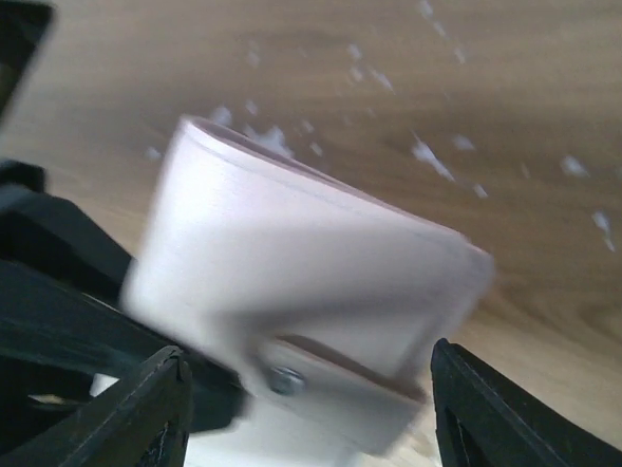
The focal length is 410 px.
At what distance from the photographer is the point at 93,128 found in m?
0.400

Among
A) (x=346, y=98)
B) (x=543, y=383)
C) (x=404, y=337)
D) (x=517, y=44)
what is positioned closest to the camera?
(x=404, y=337)

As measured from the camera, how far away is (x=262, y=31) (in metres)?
0.296

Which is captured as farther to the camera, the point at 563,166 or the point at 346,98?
the point at 346,98

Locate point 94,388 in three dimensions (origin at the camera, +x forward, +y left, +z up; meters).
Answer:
(0.123, 0.065, -0.046)

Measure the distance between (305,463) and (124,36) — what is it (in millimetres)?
425

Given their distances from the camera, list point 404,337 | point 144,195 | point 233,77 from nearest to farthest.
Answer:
point 404,337, point 233,77, point 144,195

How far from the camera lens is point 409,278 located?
94 millimetres

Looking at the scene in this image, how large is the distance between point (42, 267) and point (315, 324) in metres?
0.080

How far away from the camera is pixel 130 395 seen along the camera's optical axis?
7.2cm

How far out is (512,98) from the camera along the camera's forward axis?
0.639 feet

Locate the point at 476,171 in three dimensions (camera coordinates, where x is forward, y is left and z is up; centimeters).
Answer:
(19.8, -8.0, 3.0)

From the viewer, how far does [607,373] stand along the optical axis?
158mm

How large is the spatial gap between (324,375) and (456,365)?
32mm

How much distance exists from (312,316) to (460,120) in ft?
0.499

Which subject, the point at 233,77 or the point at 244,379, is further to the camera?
the point at 233,77

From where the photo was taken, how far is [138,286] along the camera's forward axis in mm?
104

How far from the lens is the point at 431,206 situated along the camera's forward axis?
0.207 m

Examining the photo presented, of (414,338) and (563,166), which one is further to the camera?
(563,166)

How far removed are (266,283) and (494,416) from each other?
5.3cm

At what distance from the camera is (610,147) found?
0.170 m

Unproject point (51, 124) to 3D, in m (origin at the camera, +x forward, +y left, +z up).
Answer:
(0.451, 0.288, 0.121)

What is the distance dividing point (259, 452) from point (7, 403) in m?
0.068
